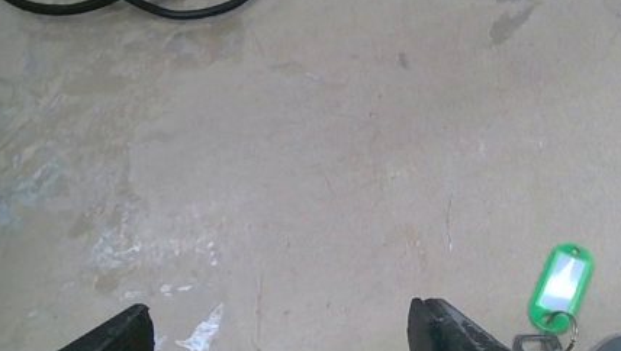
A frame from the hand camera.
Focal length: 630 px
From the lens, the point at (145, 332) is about 14 cm away.
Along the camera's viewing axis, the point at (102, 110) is 38 cm out.
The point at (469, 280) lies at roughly 32 cm from the camera.
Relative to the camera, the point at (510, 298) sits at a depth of 31 cm.
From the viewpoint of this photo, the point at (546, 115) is 35 cm away.
